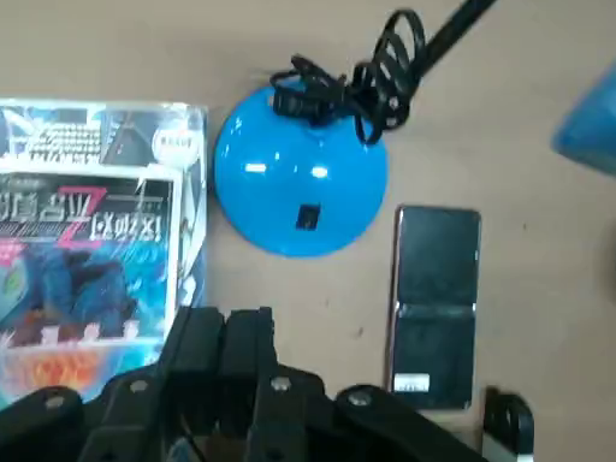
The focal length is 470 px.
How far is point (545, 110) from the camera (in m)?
0.408
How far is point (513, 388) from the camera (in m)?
0.401
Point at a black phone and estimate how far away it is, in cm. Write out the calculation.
Pixel: (431, 344)
Endpoints: (427, 410), (437, 206)
Apparent size = √((437 − 427)² + (410 − 206)²) = 204 px
Real size ≈ 16.7 cm
Distance = focal length × real size ÷ apparent size = 470 × 16.7 ÷ 204 = 38.5 cm
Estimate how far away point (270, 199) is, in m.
0.356
